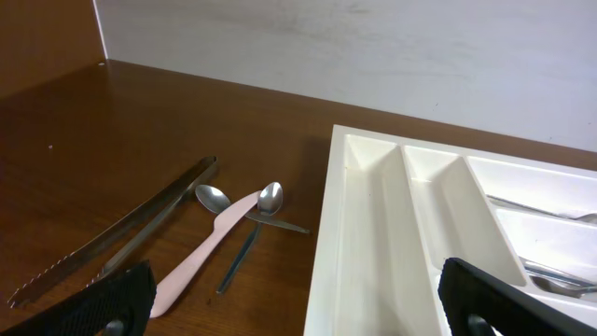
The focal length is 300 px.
Is the spoon near (270, 196) to the gripper's left or to its right?
A: left B: right
A
How far am I from the pink knife near (171, 286), measured at the fingertips?
A: 198 mm B: 431 mm
A
How far off is the spoon near (270, 196) from whoever took this picture?
A: 330 mm B: 153 mm
A
